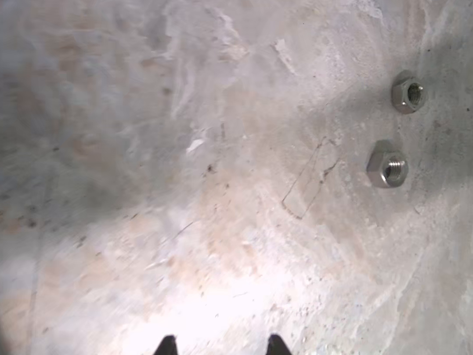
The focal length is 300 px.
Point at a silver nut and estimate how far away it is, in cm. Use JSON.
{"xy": [387, 169], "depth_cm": 21.1}
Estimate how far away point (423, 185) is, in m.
0.228
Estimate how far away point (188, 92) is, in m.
0.174
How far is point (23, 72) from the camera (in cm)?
15.0
